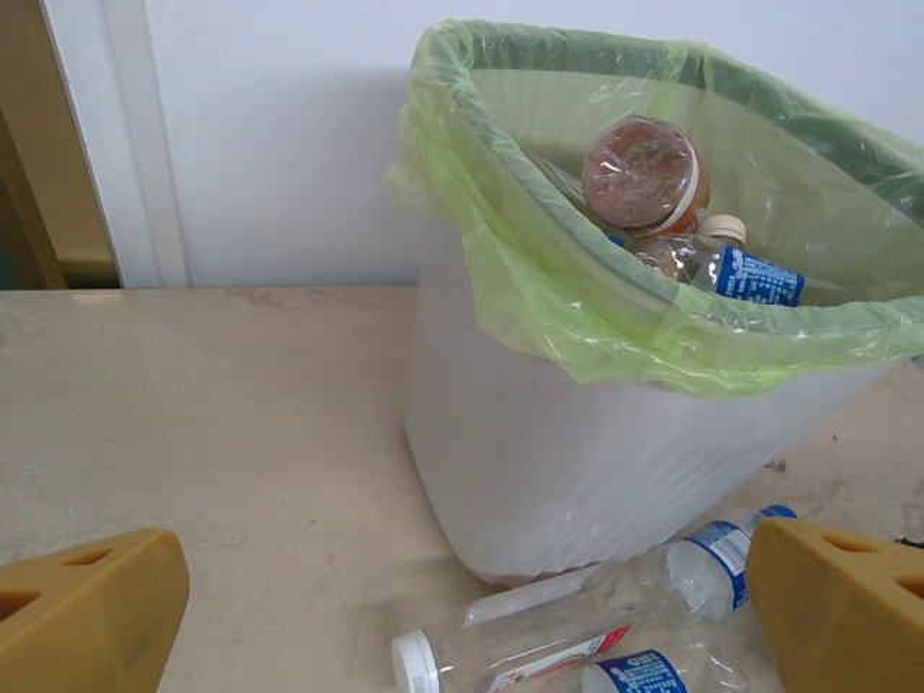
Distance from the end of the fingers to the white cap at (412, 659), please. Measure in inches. 10.3 inches.
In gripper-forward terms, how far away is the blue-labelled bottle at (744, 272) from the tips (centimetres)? 21.2 centimetres.
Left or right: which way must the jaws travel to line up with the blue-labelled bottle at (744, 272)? Right.
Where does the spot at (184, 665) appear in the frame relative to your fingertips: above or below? Below.
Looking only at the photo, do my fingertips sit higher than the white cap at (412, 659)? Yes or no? Yes.
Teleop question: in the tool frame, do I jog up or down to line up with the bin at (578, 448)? Down.
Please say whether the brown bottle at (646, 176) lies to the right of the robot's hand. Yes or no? Yes.
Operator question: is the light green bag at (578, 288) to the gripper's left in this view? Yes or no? No.
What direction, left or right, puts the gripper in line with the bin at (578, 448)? Right.
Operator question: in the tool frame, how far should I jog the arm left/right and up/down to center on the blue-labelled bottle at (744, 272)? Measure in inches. Right by 5.9 inches, then down by 0.9 inches.
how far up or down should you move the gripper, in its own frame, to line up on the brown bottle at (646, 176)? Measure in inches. Up by 0.9 inches.
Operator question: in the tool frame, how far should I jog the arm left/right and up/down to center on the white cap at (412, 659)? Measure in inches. Left by 1.0 inches, then down by 8.8 inches.
